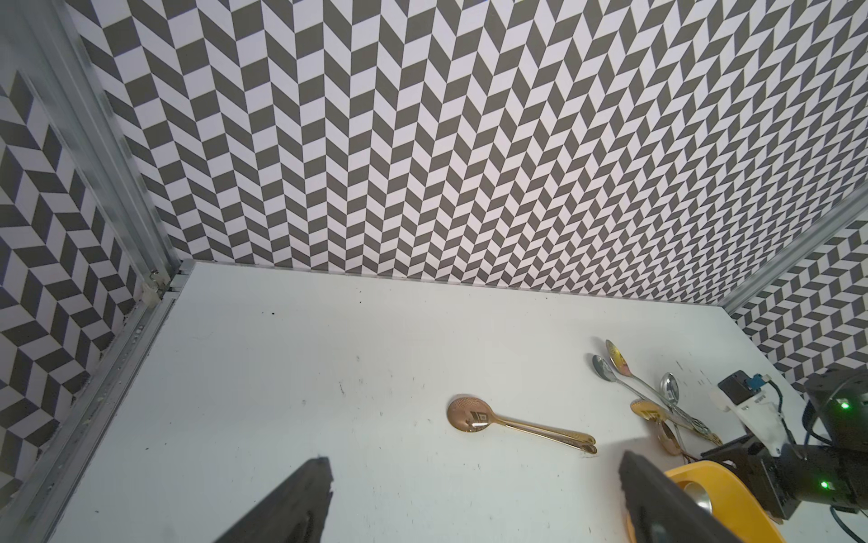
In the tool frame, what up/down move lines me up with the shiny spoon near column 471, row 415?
8.8 in down.
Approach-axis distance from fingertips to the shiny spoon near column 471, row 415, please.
About 8.4 in.
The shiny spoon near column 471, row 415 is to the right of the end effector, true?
Yes.
